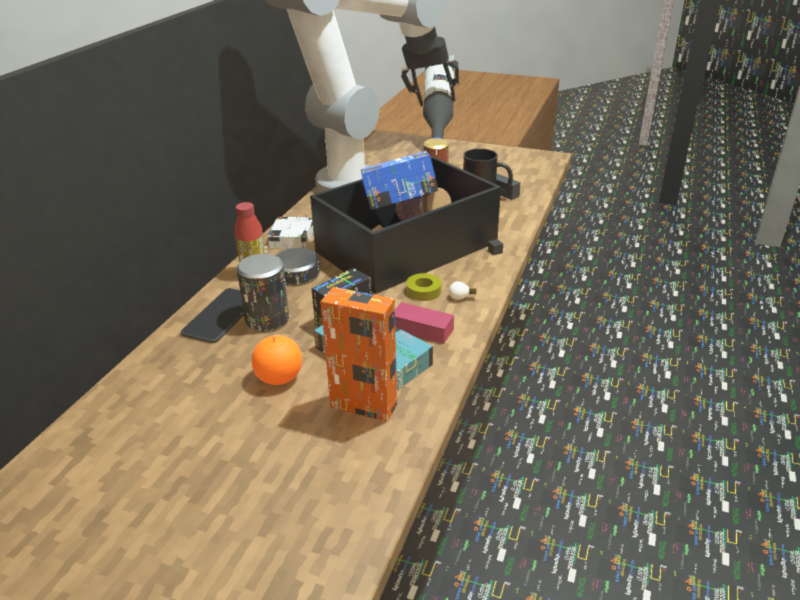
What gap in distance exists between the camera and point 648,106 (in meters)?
3.473

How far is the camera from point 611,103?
13.559 feet

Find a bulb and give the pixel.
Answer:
[460, 291]

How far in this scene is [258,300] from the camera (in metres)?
1.146

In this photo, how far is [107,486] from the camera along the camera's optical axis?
0.909 metres

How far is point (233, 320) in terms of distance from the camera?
1199 mm

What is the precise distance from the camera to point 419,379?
1076 millimetres

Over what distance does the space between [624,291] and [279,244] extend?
146.2 centimetres

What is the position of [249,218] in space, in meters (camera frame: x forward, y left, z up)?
(1.259, 0.264, 0.143)

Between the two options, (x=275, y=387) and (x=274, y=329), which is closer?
(x=275, y=387)

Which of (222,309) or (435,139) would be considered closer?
(222,309)

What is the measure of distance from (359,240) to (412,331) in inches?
7.85

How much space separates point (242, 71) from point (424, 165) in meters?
0.535

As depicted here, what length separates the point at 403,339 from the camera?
109.9 cm

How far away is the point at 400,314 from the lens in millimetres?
1168

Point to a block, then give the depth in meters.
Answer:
[424,322], 1.148 meters

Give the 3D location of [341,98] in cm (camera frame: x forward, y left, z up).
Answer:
(148.3, 12.1, 41.6)

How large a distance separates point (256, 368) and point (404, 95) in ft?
5.808

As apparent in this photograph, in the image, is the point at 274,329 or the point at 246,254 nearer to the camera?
the point at 274,329
